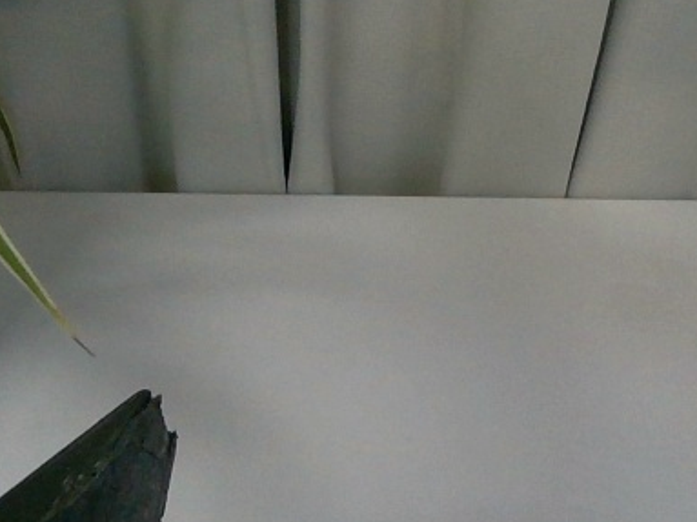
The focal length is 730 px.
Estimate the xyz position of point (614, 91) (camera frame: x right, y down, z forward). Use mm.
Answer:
(181, -115, 485)

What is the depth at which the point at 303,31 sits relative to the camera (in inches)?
17.91

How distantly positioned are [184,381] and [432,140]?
0.255 m

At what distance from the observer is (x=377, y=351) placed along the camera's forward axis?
0.397m

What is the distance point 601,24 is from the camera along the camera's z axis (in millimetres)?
454

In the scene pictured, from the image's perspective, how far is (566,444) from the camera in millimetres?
345

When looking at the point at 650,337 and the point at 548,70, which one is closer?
the point at 650,337

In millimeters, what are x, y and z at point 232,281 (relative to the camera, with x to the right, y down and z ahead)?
(-71, 12, 448)

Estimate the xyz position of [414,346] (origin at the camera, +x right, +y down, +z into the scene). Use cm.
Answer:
(3.7, 4.8, 40.3)

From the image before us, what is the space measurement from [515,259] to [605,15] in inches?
6.47

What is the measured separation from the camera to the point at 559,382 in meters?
0.382

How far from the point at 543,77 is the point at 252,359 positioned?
0.267 m

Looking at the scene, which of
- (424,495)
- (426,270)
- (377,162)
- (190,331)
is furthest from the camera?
(377,162)

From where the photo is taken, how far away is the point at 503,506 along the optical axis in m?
0.314

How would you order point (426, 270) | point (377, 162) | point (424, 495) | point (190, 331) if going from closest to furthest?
1. point (424, 495)
2. point (190, 331)
3. point (426, 270)
4. point (377, 162)

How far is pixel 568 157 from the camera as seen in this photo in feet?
1.698

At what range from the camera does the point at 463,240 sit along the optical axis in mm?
497

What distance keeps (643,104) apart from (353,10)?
0.208 meters

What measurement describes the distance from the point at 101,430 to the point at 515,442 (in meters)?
0.290

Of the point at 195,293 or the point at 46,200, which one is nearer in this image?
the point at 195,293

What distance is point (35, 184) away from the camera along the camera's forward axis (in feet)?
1.743

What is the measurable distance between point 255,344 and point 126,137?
0.204 meters

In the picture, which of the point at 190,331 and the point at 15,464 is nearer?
the point at 15,464
